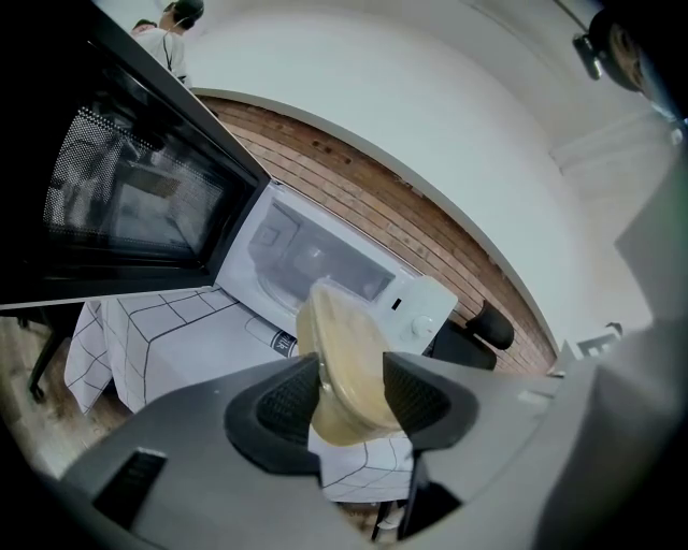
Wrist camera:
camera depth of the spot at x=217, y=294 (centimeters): 27.7
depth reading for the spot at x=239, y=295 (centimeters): 28.6
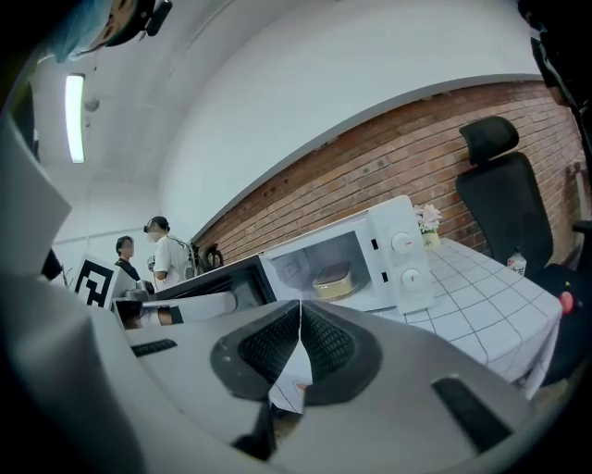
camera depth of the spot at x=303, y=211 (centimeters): 83.8
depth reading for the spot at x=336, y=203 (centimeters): 73.5
